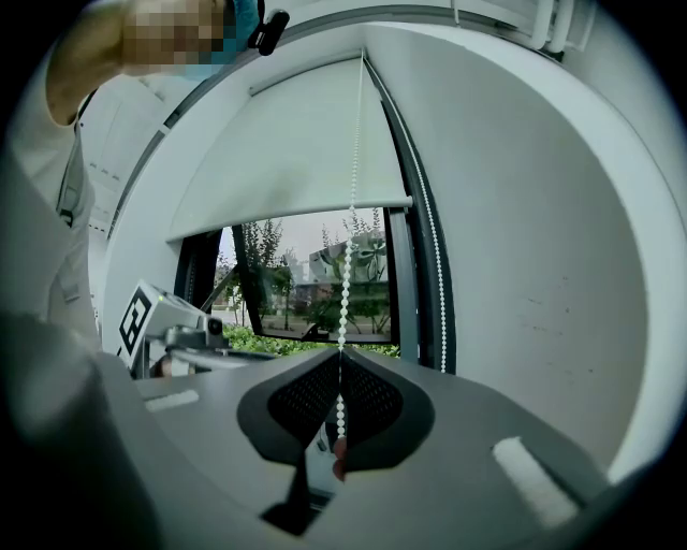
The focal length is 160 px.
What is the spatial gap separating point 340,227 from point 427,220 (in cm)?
37.7

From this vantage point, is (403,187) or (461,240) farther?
(403,187)

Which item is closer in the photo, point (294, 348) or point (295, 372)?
point (295, 372)

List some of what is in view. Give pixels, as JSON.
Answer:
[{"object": "chain", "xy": [346, 280]}]

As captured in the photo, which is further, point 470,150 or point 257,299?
point 257,299

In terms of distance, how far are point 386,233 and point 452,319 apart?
38.9 centimetres

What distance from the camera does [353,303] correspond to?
0.598 metres

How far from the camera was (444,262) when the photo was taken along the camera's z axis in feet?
0.744

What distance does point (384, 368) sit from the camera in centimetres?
7.5

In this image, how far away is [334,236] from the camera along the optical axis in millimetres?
591

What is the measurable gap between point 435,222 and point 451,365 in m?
0.224

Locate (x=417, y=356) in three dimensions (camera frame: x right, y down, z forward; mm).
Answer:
(121, 142, 242)

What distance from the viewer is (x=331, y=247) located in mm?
598

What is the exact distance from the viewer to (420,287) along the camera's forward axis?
0.892 ft

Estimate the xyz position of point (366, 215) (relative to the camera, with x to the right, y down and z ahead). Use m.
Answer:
(0.077, -0.201, 0.560)

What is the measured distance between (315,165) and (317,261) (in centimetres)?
34.7

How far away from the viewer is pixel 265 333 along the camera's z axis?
0.685 meters

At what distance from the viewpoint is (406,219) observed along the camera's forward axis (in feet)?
0.981
